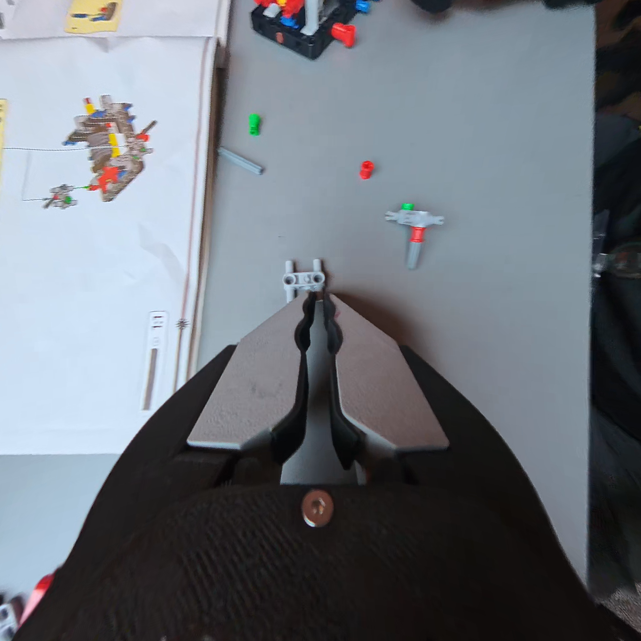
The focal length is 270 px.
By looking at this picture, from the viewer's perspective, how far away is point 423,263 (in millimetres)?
159

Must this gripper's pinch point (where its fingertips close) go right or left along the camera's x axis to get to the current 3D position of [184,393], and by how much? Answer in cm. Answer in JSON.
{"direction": "left", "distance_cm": 3.9}

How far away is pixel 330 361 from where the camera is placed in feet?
0.484

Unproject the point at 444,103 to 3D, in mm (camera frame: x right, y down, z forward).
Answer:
(85, -148, 183)

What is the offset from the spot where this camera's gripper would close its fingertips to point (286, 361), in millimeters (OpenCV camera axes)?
(-11, 28, -63)

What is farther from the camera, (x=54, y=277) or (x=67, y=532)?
(x=54, y=277)

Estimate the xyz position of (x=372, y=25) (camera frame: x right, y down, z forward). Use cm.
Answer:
(3.8, -21.8, 19.9)

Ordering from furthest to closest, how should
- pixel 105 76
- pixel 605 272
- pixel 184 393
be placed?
pixel 605 272 > pixel 105 76 > pixel 184 393

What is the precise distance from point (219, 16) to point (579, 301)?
310 millimetres

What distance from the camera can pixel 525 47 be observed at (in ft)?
0.630

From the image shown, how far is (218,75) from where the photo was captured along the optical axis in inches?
7.54

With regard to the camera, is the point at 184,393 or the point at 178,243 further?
the point at 178,243

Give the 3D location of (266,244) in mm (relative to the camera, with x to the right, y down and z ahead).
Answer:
(-33, -46, 163)

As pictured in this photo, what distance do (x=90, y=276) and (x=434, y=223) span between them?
198 mm

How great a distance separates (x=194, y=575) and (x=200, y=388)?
0.045 m

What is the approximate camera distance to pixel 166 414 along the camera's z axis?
0.071m

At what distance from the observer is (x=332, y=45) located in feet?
0.641

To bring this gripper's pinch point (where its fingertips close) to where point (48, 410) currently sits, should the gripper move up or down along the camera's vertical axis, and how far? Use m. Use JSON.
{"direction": "down", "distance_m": 0.063}

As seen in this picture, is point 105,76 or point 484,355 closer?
point 484,355

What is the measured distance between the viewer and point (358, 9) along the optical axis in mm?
199

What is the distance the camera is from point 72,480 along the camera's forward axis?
0.135 meters

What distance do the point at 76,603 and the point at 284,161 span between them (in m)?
0.200

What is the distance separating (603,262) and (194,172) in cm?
30.7

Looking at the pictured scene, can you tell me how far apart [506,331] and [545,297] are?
1.23 inches

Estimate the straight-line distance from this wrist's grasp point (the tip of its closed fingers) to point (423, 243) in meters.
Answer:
0.070

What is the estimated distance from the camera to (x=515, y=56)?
0.191m

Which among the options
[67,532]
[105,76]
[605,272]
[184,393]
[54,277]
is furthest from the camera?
[605,272]
